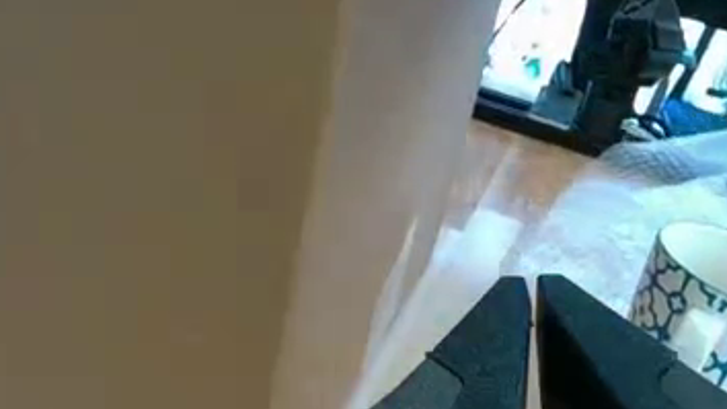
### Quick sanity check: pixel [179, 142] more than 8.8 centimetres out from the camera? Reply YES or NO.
YES.

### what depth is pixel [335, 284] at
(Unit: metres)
0.218 metres.

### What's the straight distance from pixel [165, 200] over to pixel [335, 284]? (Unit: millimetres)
60 millimetres.

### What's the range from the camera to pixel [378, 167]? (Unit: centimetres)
22.1 centimetres.

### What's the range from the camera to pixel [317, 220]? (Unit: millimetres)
180 millimetres.

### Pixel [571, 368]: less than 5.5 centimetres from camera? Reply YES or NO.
NO.

